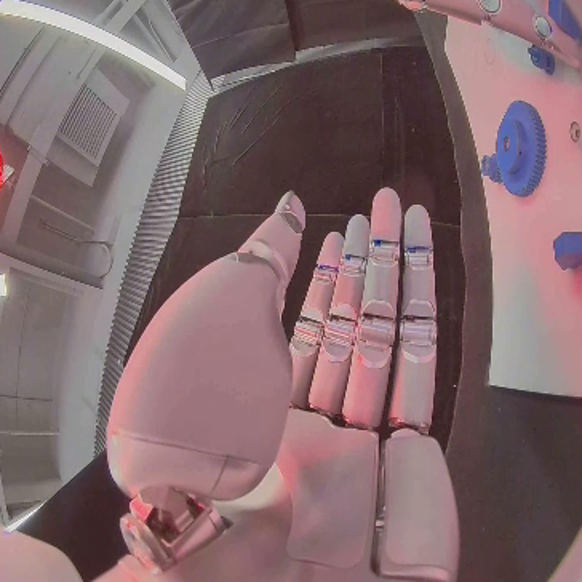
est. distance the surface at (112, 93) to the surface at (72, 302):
1.75m
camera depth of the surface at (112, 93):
1.36m
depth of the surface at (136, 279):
1.22m
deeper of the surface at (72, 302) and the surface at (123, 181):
the surface at (123, 181)
